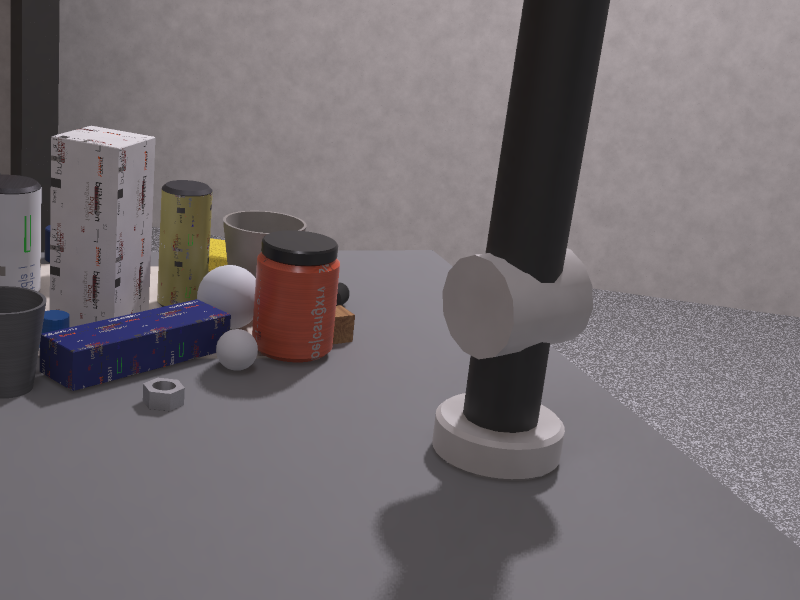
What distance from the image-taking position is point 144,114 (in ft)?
14.08

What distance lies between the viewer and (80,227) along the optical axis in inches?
45.08

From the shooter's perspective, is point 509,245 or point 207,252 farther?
point 207,252

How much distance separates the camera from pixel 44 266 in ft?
4.50

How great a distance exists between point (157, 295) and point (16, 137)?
9.834 feet

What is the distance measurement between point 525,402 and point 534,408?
0.01 m

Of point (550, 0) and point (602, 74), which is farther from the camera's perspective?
point (602, 74)

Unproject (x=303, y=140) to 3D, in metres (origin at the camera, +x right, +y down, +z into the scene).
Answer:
(-0.343, -0.568, 4.244)

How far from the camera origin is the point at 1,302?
3.497 ft

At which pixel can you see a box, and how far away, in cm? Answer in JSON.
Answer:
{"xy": [131, 343], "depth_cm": 109.4}

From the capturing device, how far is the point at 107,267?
1148 mm

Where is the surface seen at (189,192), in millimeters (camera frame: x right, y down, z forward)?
(-218, -111, 1234)

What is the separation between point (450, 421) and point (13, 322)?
379mm

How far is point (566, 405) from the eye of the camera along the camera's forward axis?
1.15 meters

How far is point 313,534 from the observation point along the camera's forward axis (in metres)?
0.88

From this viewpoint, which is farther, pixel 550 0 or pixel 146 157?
pixel 146 157

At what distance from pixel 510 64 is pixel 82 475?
333.7 centimetres

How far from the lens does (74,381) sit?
3.470ft
